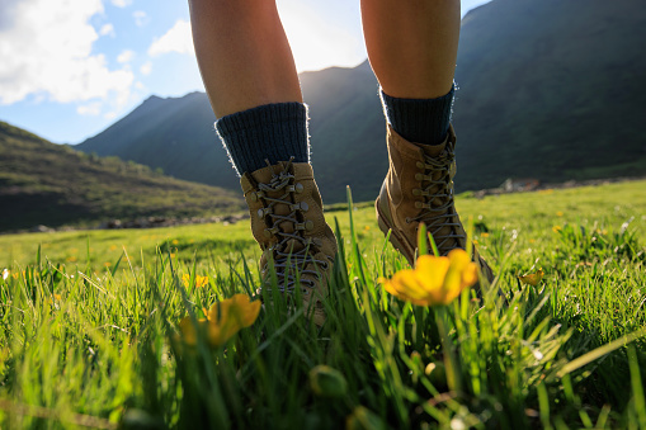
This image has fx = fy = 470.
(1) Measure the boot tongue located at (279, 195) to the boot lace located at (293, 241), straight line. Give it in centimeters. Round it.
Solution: 6
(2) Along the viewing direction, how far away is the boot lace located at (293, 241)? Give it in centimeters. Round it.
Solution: 51
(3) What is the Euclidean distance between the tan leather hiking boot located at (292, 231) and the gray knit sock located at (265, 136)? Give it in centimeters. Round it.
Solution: 11
